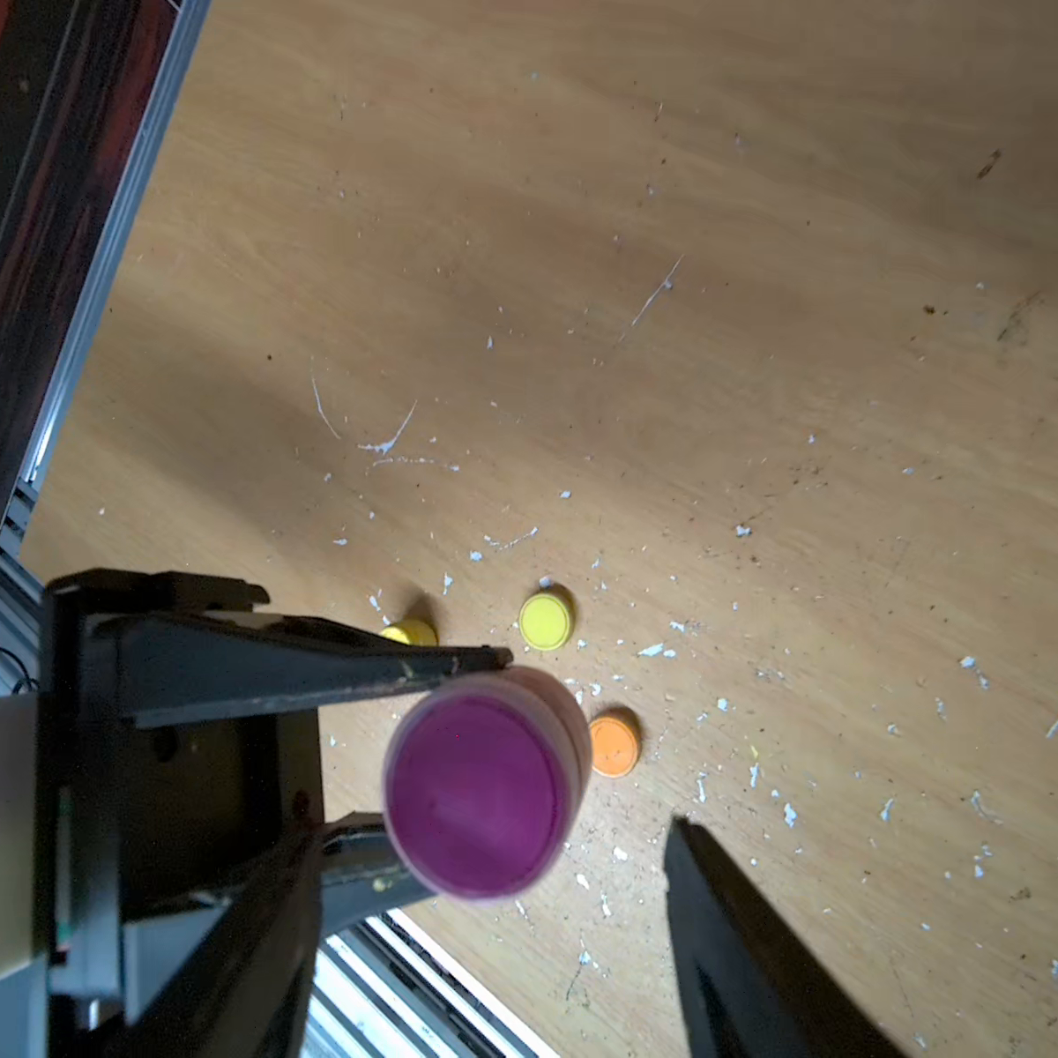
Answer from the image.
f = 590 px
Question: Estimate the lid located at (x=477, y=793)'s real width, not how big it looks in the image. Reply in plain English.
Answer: A grasp on the lid located at (x=477, y=793) requires a jaw opening of about 3.3cm.

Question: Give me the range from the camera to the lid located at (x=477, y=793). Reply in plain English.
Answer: The camera sees the lid located at (x=477, y=793) at a depth of 9.4cm.

